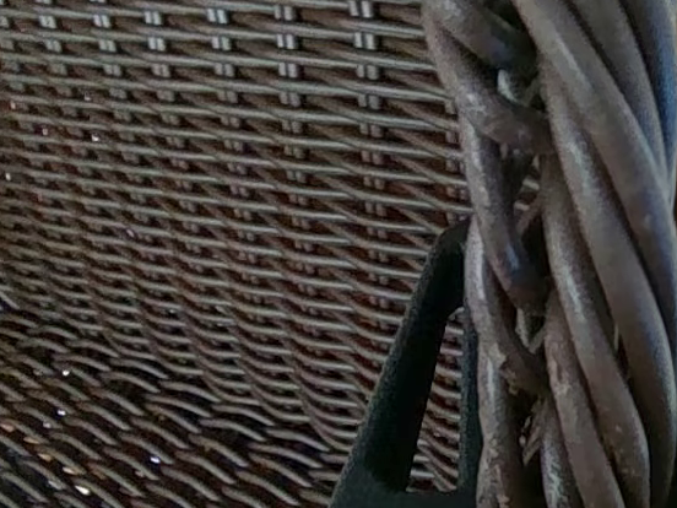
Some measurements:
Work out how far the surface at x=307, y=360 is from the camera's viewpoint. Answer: The camera depth at the surface at x=307, y=360 is 0.289 meters.
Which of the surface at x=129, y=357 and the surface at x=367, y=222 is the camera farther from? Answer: Of the surface at x=129, y=357 and the surface at x=367, y=222, the one farther from the camera is the surface at x=129, y=357.
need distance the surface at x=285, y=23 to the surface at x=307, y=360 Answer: The surface at x=307, y=360 lies at a distance from the surface at x=285, y=23 of about 0.115 meters.
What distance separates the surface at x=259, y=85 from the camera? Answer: The depth of the surface at x=259, y=85 is 0.262 meters.
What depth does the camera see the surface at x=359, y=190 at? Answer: The camera is separated from the surface at x=359, y=190 by 0.257 meters.
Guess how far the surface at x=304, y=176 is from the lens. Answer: The surface at x=304, y=176 has a depth from the camera of 0.266 meters.
